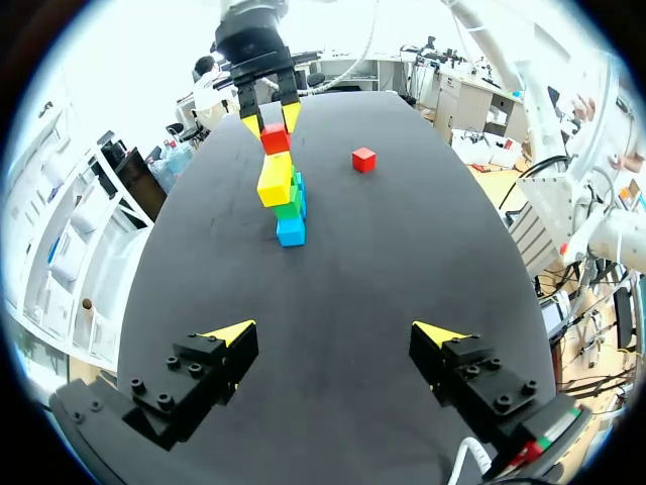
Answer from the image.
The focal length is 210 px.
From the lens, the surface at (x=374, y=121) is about 0.484m away.
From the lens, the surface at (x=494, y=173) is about 1.535m away.
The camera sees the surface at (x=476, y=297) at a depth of 0.219m.
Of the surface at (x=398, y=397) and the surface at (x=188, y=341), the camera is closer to the surface at (x=188, y=341).
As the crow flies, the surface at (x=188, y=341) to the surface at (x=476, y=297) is 0.287m.
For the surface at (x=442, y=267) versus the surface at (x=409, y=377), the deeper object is the surface at (x=442, y=267).
